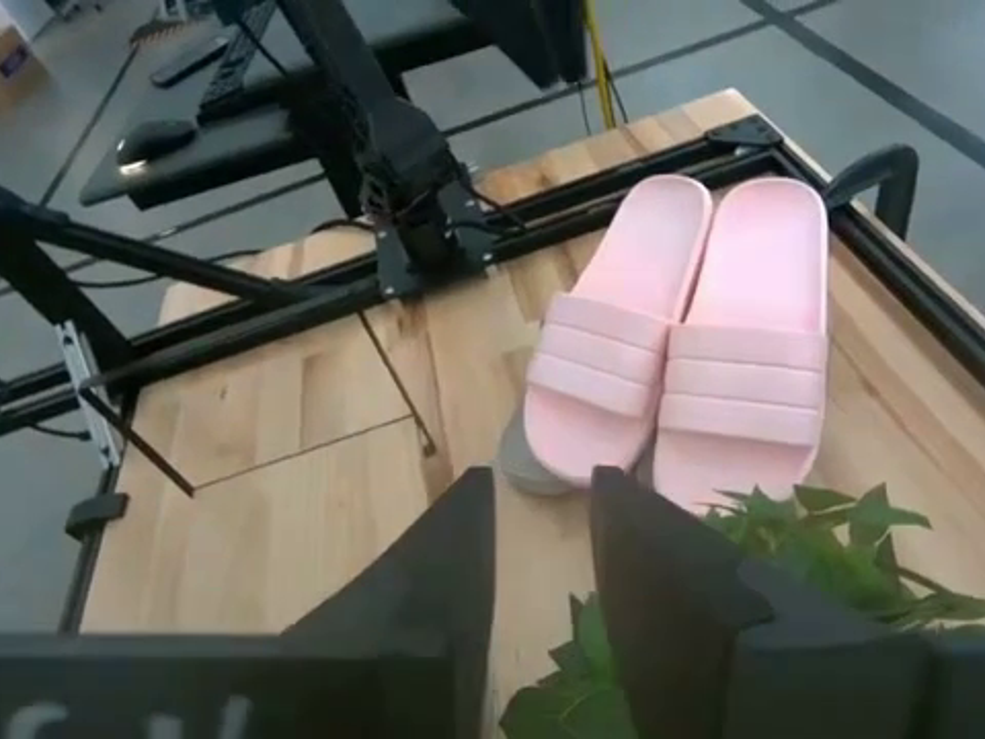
[request] Please report the offset of the pale pink slide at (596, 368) from the fingertips as a signed x, y, z triple in cm along the camera axes x right, y down, z forward.
[reply] [6.4, -2.3, 34.7]
[request] Compute the offset of the plant from the fingertips (where they meet when closed) in the camera frame, x right, y down, z forward, in cm.
[reply] [13.8, 5.1, 18.3]
